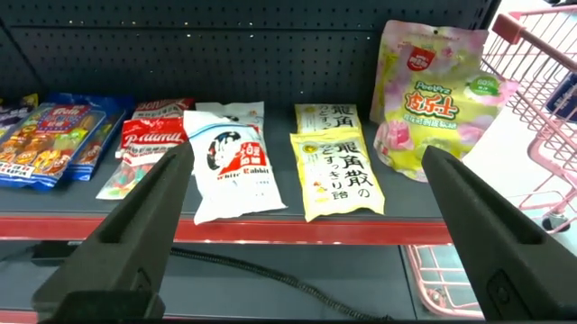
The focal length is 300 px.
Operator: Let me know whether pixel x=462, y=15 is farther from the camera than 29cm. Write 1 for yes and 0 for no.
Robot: 1
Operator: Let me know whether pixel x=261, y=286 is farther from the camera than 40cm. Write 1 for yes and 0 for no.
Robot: 1
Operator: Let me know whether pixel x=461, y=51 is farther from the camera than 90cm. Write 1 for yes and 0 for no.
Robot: 0
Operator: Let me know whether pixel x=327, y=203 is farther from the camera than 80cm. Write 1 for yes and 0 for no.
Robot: 0
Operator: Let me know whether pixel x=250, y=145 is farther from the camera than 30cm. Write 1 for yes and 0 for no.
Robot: 1
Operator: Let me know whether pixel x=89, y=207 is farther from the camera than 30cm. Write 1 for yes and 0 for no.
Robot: 1
